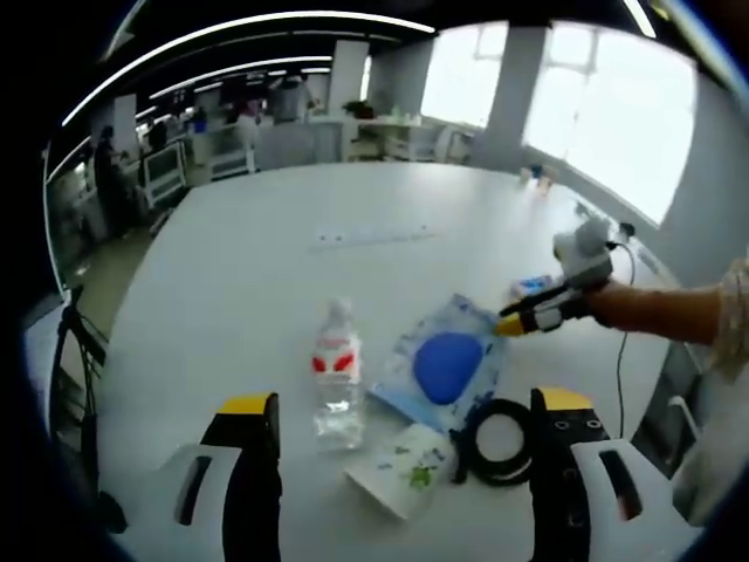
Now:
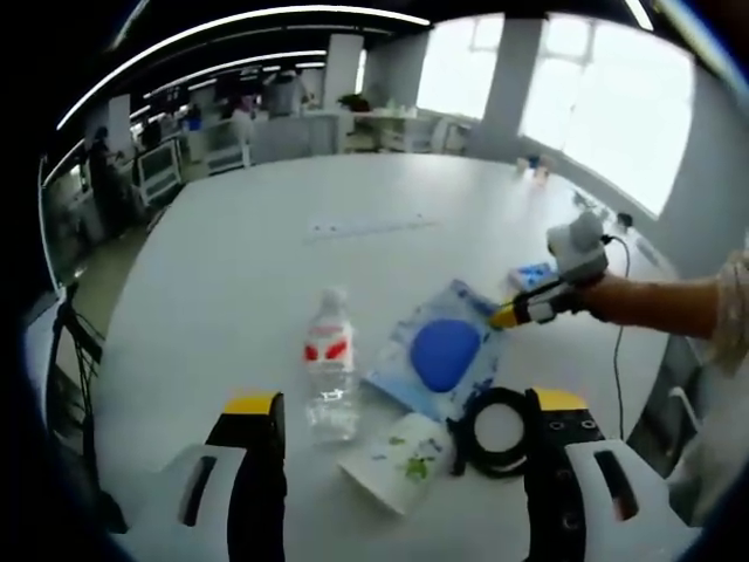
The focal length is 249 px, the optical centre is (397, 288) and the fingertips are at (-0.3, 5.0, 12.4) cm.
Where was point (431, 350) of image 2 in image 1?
[434, 363]
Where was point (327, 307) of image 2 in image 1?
[334, 317]
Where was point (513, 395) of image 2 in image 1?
[514, 405]
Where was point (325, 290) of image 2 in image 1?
[332, 300]
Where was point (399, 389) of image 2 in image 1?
[402, 401]
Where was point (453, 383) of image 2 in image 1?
[455, 396]
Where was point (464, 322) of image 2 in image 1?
[466, 335]
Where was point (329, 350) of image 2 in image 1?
[337, 362]
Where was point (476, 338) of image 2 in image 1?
[479, 351]
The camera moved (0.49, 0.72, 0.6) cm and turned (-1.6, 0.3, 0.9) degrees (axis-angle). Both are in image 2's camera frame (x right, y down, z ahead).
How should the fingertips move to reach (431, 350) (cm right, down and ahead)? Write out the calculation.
Match in image 1: (434, 363)
Lens distortion: small
Without the rotation = (434, 363) rotated by (1.6, -0.3, -0.9) degrees = (433, 355)
Shift in y = 355 - 350 = 5 px, too small to triangulate
Depth ≈ 28.9 cm
Right of the camera ≈ 4.0 cm
Down from the camera ≈ 7.4 cm
From the fingertips = (right, down, depth) - fingertips = (4.0, 7.4, 28.9) - (-0.3, 5.0, 12.4) = (4.3, 2.4, 16.5) cm
Would closing now pinch that exact spot? no
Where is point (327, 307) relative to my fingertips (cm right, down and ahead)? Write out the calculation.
Match in image 1: (334, 317)
Lens distortion: small
Without the rotation = (334, 317) rotated by (1.6, -0.3, -0.9) degrees = (333, 311)
Shift in x = 333 - 327 = 6 px, too small to triangulate
Depth ≈ 27.9 cm
Right of the camera ≈ -8.2 cm
Down from the camera ≈ 2.2 cm
From the fingertips = (right, down, depth) - fingertips = (-8.2, 2.2, 27.9) - (-0.3, 5.0, 12.4) = (-7.9, -2.8, 15.5) cm
Would closing now pinch that exact spot? no
